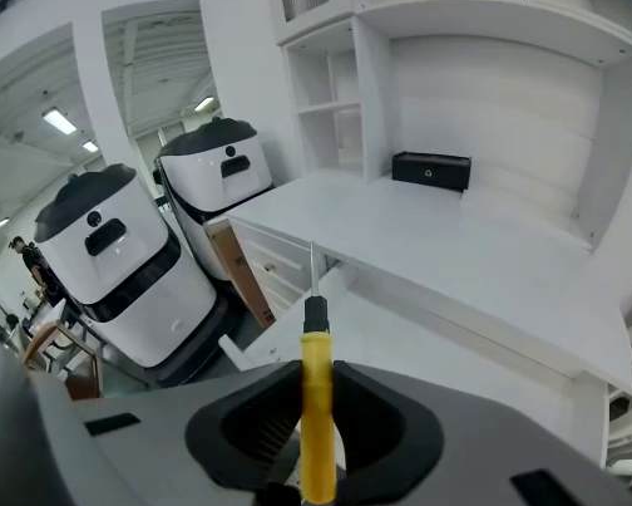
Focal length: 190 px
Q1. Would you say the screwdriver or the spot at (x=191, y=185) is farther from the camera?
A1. The spot at (x=191, y=185)

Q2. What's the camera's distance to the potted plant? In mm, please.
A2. Potted plant not visible

